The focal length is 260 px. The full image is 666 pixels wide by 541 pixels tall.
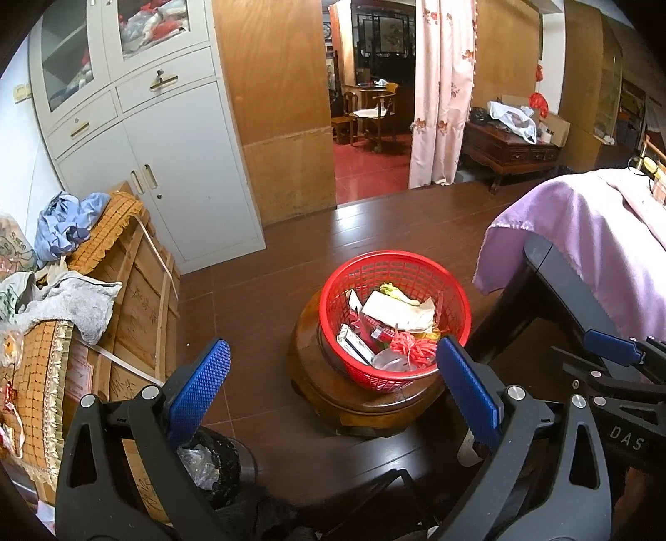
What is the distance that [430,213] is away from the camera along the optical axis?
4.918ft

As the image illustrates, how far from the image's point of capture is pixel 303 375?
0.46 metres

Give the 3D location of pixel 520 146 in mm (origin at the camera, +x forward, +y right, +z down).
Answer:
(1297, 1315, -843)

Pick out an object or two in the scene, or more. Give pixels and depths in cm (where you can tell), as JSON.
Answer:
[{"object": "floral curtain", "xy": [441, 91], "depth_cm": 132.0}, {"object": "purple cloth", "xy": [583, 233]}, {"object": "red basket", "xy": [396, 287], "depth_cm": 43.0}, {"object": "white cabinet", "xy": [167, 158], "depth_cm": 77.2}, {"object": "round dark wooden stool", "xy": [321, 387], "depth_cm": 42.3}, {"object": "wooden crate", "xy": [133, 299], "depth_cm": 64.5}]

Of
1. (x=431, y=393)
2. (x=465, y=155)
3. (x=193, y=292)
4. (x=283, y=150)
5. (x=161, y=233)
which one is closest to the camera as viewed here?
(x=431, y=393)

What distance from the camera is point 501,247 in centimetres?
28.0

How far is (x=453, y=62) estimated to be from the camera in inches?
45.44

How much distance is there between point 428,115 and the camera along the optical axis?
4.732ft

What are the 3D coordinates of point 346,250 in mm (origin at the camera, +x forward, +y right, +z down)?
(1290, 66, -79)

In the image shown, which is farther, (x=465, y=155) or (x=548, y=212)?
(x=465, y=155)

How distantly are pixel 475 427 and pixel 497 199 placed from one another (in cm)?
197.2

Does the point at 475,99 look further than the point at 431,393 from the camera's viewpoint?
Yes

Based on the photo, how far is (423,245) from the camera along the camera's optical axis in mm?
1297

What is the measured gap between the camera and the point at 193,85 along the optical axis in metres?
0.63

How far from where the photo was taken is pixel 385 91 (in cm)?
256.0

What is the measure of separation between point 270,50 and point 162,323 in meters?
1.32

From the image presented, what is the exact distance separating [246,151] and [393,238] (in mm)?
935

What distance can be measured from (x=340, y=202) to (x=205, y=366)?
1744mm
